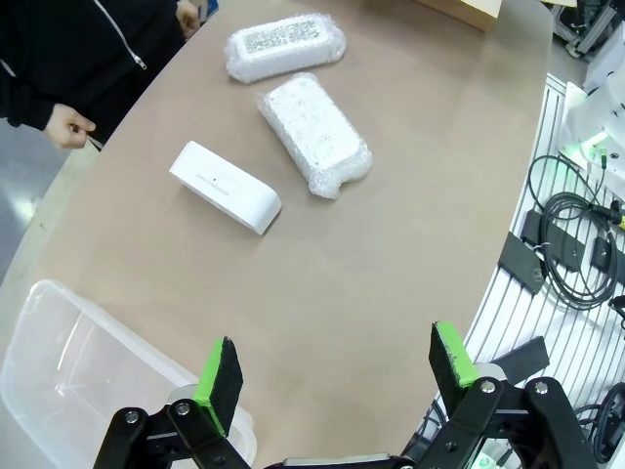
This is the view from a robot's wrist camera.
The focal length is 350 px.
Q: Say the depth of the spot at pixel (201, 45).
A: 52.3cm
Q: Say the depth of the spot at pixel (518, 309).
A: 55.1cm
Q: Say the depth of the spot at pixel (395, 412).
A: 39.0cm
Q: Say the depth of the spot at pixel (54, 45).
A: 40.2cm
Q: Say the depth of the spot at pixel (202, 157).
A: 39.4cm
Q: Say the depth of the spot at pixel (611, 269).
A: 53.2cm
